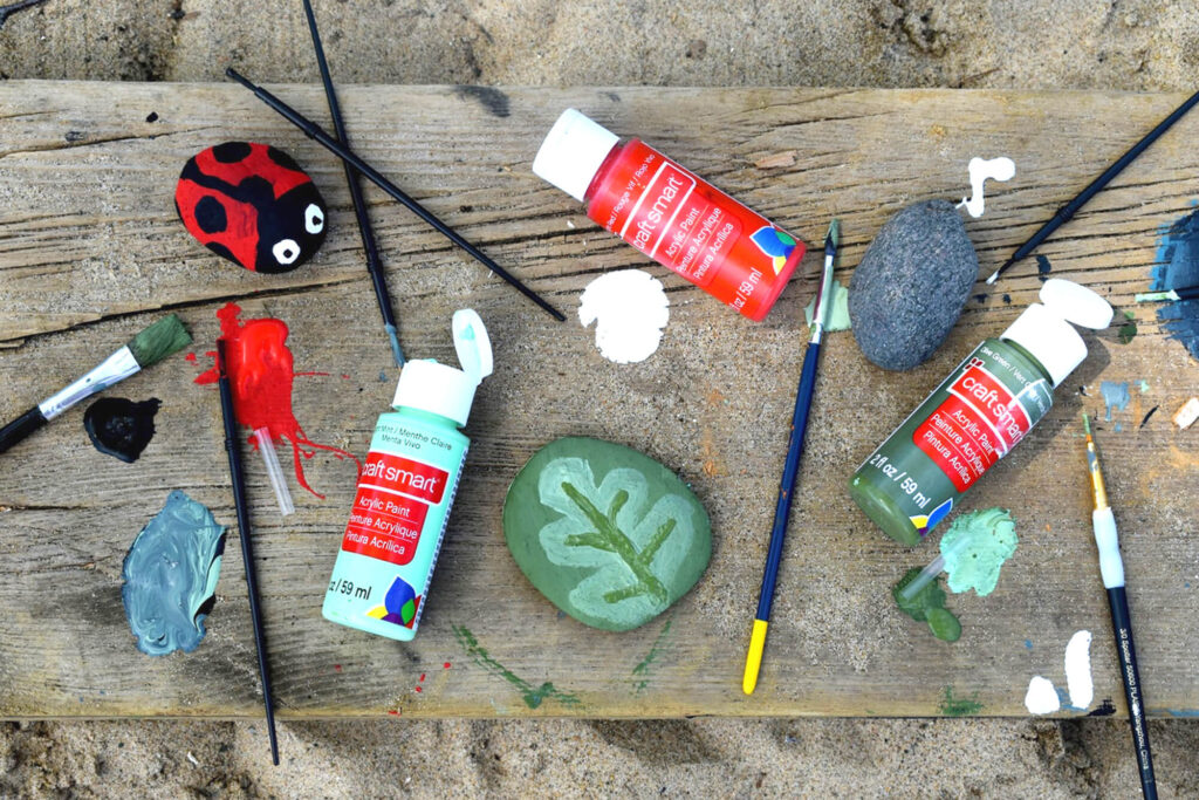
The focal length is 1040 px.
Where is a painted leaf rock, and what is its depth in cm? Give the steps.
Position in the image: (604, 533)
Edge pixels: (513, 483), (696, 581)
Size in pixels = sqrt((696 - 513)^2 + (581 - 483)^2) = 208 px
Physical size ≈ 8.2 cm
Distance from the camera = focal length * physical size / size in pixels = 1040 * 8.2 / 208 = 41.0 cm
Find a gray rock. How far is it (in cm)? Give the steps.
Position in the image: (912, 285)
Edge pixels: (879, 364), (946, 200)
Size in pixels = sqrt((946 - 879)^2 + (364 - 200)^2) = 177 px
Physical size ≈ 6.8 cm
Distance from the camera = focal length * physical size / size in pixels = 1040 * 6.8 / 177 = 40.0 cm
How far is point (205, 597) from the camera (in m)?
0.413
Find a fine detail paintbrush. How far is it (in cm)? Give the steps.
Position in the image: (792, 464)
Edge pixels: (748, 691), (835, 219)
Size in pixels = sqrt((835 - 748)^2 + (691 - 219)^2) = 480 px
Physical size ≈ 19.2 cm
Distance from the camera = focal length * physical size / size in pixels = 1040 * 19.2 / 480 = 41.6 cm
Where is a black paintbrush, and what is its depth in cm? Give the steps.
Position in the image: (246, 534)
Edge pixels: (217, 340), (275, 764)
Size in pixels = sqrt((275 - 217)^2 + (764 - 340)^2) = 428 px
Physical size ≈ 17.0 cm
Distance from the camera = focal length * physical size / size in pixels = 1040 * 17.0 / 428 = 41.3 cm
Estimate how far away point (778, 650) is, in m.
0.415
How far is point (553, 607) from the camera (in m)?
0.416
